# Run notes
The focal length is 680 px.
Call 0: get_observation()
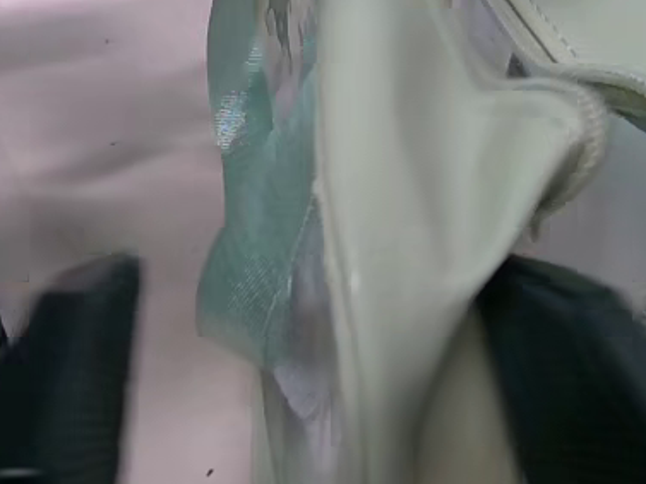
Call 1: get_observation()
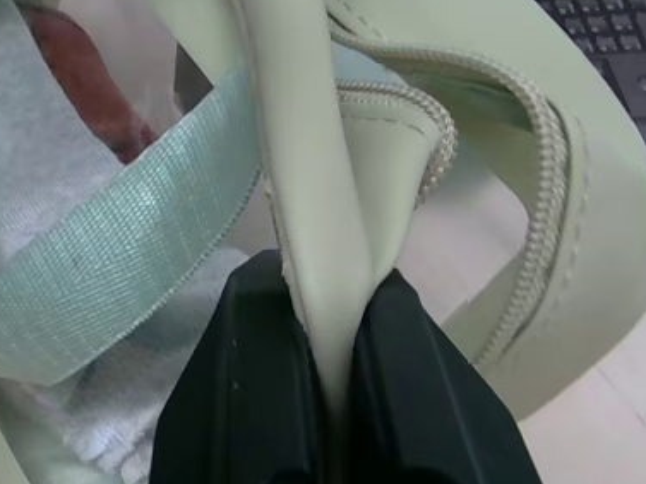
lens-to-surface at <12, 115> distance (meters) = 0.16
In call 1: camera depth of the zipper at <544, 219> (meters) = 0.09
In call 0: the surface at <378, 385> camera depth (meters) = 0.08
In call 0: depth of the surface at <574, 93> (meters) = 0.09
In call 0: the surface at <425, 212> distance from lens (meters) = 0.08
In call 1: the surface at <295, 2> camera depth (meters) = 0.08
